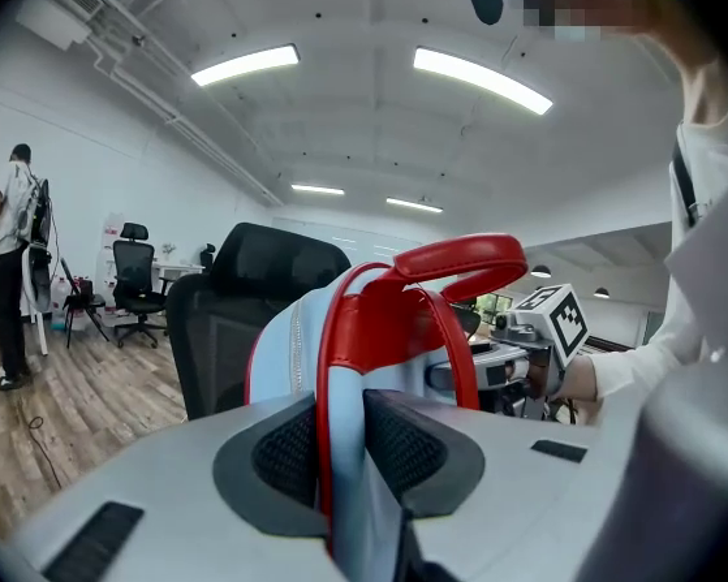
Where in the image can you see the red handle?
[460, 261]

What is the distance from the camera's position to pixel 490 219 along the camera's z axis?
446.0 centimetres

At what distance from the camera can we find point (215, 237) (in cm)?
306.8

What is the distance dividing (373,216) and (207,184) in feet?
11.86

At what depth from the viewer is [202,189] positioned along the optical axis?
2463mm

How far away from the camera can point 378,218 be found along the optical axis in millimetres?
4724

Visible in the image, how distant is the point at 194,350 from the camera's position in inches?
13.84

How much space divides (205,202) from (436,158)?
13.386 feet

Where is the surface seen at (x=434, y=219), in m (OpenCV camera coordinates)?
(1.832, -1.852, 4.811)

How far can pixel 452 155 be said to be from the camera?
9.060 feet

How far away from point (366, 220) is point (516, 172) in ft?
10.86

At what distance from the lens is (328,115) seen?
7.567 ft

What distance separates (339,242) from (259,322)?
4.40 m

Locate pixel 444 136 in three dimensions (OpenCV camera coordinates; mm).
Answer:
(1229, -2295, 2382)

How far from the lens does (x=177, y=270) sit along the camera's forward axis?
2.19m

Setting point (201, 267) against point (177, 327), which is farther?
point (201, 267)

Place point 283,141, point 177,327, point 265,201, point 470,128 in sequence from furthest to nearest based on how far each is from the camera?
point 265,201
point 283,141
point 470,128
point 177,327

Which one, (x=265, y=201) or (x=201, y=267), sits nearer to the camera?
(x=201, y=267)
